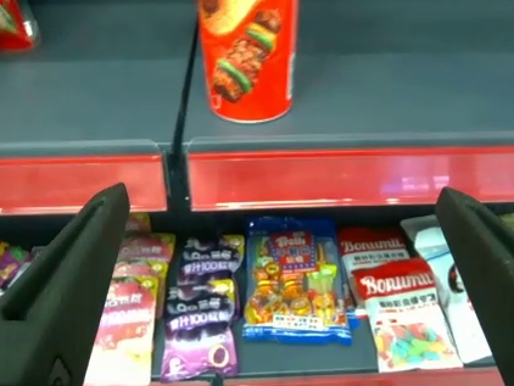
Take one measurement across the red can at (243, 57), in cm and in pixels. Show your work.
Real size ≈ 6.1 cm
Endpoints: (204, 57), (294, 57)
Apparent size = 294 − 204 = 90 px
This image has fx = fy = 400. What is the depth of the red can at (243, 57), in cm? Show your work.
Distance = focal length × real size / apparent size = 400 × 6.1 / 90 = 27.1 cm
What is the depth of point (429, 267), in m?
0.647
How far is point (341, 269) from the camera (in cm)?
68.0
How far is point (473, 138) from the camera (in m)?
0.276
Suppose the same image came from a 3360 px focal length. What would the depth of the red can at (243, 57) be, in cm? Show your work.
Distance = focal length × real size / apparent size = 3360 × 6.1 / 90 = 227.7 cm
